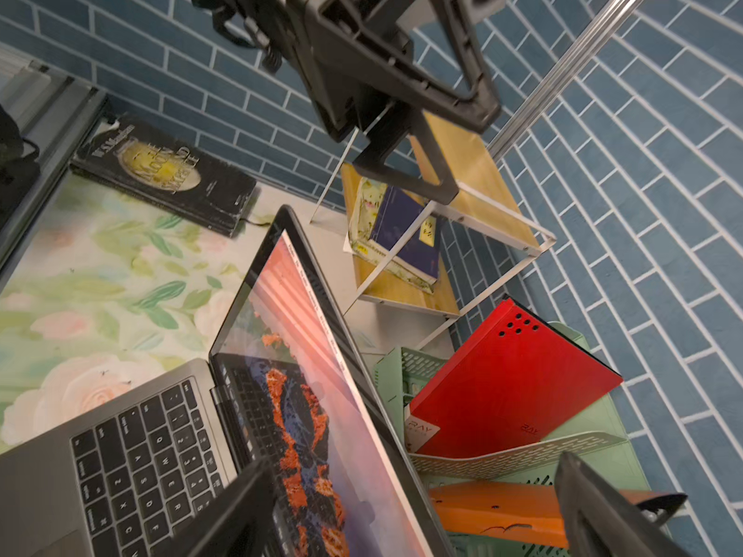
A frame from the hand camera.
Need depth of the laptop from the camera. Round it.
0.27 m.
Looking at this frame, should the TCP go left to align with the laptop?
Yep.
